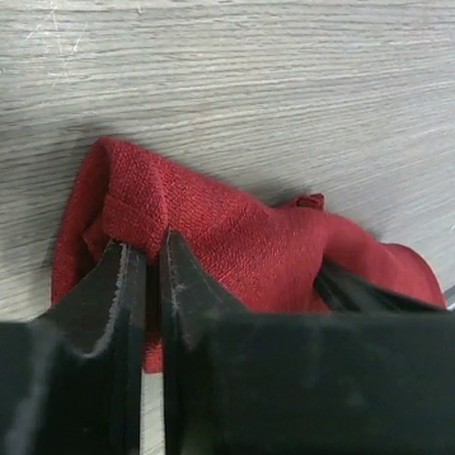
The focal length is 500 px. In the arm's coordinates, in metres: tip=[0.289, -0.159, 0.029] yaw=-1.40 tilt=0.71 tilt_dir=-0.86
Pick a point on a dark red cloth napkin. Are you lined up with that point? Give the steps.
Dark red cloth napkin: pixel (263, 251)
Going straight down, the gripper lands at: (115, 207)
Error right in the image ≈ 0.040 m
Error up in the image ≈ -0.017 m
Image right, in the arm's axes = (cos(yaw), sin(yaw)) = (cos(-1.40), sin(-1.40)) = (0.170, -0.985)
Image up, in the arm's axes = (-sin(yaw), cos(yaw)) = (0.985, 0.170)
Move = error right · image right + error up · image up = 0.040 · (0.170, -0.985) + (-0.017) · (0.985, 0.170) = (-0.010, -0.042) m
Goal = tip + move = (0.289, -0.159) + (-0.010, -0.042) = (0.279, -0.201) m
Length of the move = √((-0.010)² + (-0.042)²) = 0.043 m
Lined up (within 0.02 m)? 0.043 ≥ 0.02, so no
